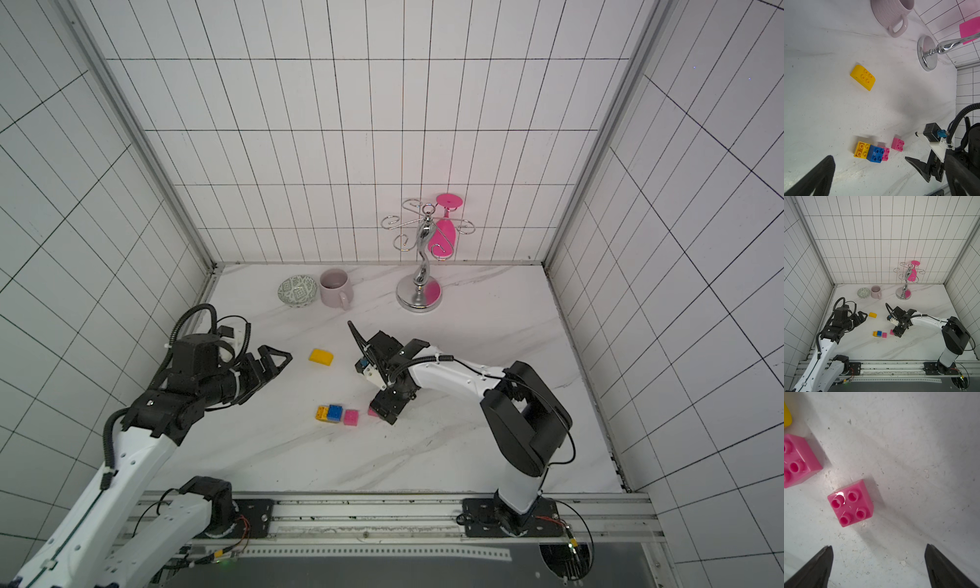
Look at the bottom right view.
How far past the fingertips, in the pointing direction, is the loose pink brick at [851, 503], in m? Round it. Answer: About 0.02 metres.
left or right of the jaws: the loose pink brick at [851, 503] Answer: Left!
